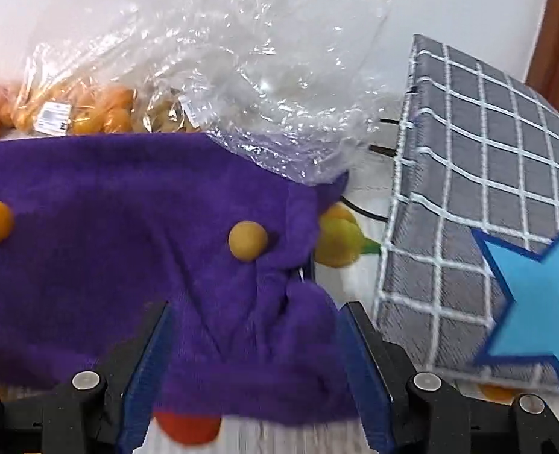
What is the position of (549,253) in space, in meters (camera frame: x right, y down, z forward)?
(0.220, 0.023, 0.244)

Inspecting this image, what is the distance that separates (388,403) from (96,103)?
0.392 metres

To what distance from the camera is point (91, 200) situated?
0.294 meters

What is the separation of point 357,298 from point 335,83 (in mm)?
168

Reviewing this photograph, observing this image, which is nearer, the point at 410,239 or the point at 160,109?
the point at 410,239

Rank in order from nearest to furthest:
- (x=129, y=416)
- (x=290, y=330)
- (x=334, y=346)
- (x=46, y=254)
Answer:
(x=129, y=416) → (x=334, y=346) → (x=290, y=330) → (x=46, y=254)

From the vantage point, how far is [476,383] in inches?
7.97

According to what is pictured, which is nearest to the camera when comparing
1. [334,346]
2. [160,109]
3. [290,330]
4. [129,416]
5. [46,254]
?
[129,416]

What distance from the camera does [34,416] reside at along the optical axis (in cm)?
6.2

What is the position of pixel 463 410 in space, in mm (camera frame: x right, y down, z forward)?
(41, 40, 67)

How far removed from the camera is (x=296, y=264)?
23.2 centimetres

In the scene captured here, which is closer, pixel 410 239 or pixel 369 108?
pixel 410 239

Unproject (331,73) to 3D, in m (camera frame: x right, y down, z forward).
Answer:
(0.043, -0.122, 0.277)

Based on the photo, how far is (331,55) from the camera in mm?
266

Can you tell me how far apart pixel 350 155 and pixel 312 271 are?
0.103 meters

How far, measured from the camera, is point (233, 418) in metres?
0.190

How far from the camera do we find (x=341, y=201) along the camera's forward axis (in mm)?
312

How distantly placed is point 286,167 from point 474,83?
220 millimetres

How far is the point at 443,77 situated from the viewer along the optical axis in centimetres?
31.4

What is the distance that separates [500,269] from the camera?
240 millimetres

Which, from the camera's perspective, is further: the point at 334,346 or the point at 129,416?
the point at 334,346

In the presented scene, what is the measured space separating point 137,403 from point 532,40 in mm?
614

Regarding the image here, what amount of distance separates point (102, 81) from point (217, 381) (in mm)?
350
